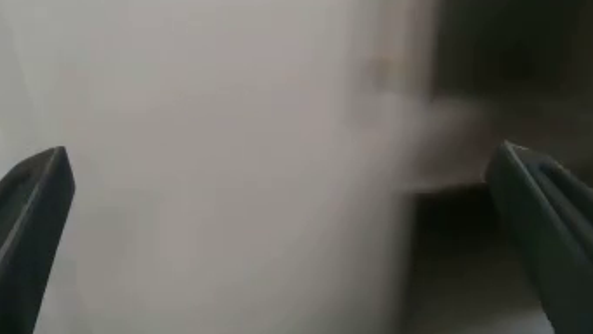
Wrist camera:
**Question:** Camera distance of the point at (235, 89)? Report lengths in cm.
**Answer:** 53.0

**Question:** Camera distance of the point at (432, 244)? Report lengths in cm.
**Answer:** 72.3

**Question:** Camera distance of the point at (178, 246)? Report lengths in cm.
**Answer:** 59.3

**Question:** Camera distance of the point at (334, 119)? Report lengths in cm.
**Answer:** 58.5

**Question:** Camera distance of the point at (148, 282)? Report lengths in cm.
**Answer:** 60.2

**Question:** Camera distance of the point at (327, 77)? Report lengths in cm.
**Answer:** 55.8

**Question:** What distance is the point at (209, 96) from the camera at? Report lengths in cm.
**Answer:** 52.3

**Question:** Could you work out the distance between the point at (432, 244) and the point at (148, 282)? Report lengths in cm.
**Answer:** 35.2

